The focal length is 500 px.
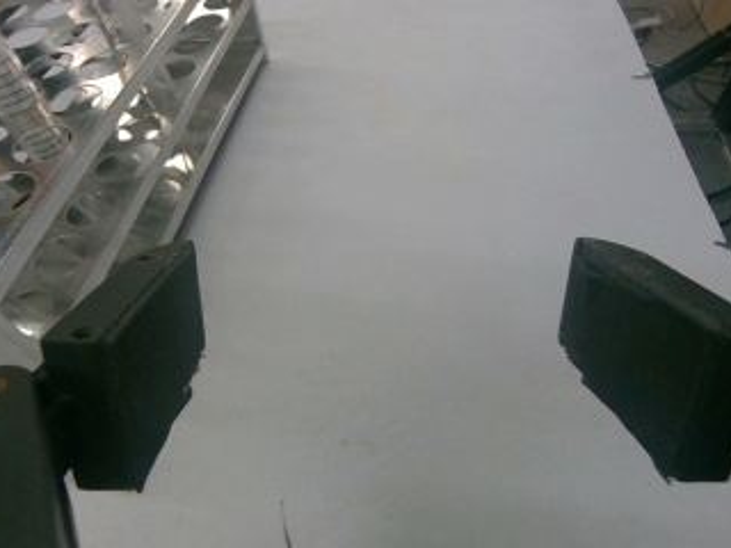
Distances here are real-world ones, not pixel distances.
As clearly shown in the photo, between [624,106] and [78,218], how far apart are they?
0.860 ft

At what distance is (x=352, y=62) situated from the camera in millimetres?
309

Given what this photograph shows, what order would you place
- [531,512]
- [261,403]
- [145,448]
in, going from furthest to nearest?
[261,403] > [531,512] > [145,448]

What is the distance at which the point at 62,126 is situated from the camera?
0.524 ft

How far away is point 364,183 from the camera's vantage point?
24.1cm

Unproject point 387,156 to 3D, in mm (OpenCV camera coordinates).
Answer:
(11, -60, 252)

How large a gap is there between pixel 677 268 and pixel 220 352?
0.181 m

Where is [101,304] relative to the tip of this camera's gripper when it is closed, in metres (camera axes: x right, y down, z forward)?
(-0.045, -0.002, -0.038)

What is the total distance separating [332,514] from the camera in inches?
5.93

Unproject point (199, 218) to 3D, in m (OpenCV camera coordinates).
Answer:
(-0.079, -0.027, 0.235)

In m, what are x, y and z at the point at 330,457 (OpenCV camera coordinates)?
(-0.012, 0.060, 0.161)

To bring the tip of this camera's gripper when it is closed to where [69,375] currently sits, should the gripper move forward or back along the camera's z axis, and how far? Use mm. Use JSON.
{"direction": "back", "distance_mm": 46}

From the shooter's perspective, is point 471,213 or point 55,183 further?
point 471,213

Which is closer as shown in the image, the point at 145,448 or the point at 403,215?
the point at 145,448

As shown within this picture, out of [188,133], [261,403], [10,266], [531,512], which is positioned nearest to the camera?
[10,266]

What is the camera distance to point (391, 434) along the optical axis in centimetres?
16.5

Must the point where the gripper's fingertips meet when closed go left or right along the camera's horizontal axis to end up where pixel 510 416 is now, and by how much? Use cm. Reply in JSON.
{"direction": "right", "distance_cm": 4.3}

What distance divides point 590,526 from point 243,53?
0.284 metres

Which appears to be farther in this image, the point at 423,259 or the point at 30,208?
the point at 423,259

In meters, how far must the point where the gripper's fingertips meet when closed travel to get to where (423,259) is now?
0.100

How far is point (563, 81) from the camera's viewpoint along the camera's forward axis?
0.280 meters

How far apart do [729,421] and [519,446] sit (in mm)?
94

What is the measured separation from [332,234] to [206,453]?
10.4 cm

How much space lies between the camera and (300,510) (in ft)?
0.498

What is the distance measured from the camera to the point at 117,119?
16.9 centimetres

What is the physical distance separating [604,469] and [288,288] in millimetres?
128

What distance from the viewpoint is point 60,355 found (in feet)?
0.216
